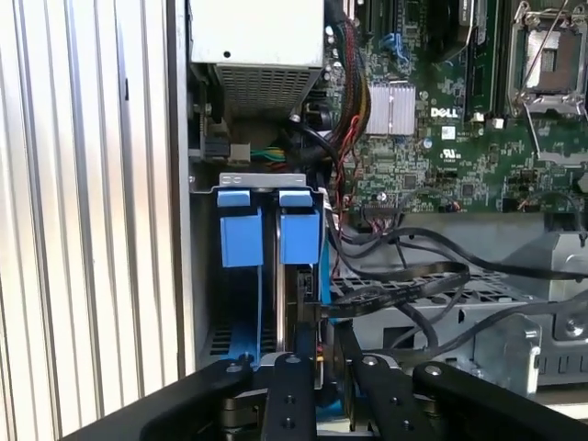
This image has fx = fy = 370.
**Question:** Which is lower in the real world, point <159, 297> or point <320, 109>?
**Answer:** Point <159, 297>.

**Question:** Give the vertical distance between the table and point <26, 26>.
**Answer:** Approx. 0.00 meters.

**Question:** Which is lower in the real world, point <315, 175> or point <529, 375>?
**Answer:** Point <315, 175>.

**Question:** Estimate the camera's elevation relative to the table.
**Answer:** Approx. 0.33 meters.

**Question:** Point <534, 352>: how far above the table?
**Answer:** Approx. 0.15 meters.

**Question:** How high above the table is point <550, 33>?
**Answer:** Approx. 0.02 meters.

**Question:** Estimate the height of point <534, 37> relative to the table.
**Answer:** Approx. 0.02 meters.

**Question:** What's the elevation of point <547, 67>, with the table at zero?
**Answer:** Approx. 0.02 meters.

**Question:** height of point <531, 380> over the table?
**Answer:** Approx. 0.15 meters.

